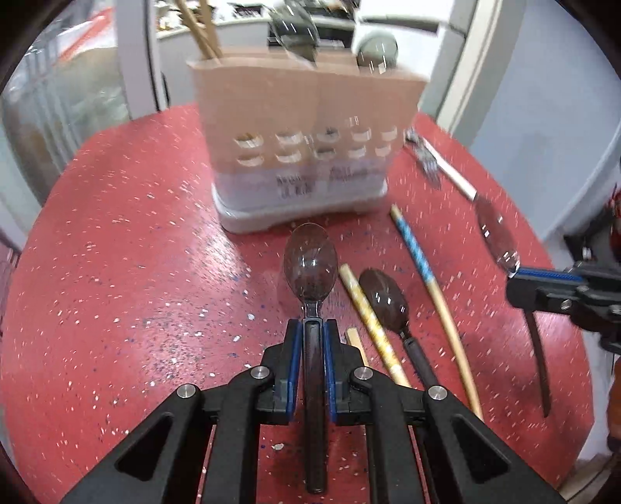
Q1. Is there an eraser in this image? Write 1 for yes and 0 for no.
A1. 0

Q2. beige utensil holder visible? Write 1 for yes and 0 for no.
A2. 1

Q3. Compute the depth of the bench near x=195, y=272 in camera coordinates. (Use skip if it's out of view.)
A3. skip

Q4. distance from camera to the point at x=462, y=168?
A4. about 28.0 cm

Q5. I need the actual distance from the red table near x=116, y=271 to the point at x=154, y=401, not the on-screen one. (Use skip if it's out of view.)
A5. about 10.7 cm

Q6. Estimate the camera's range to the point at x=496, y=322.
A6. about 15.3 cm

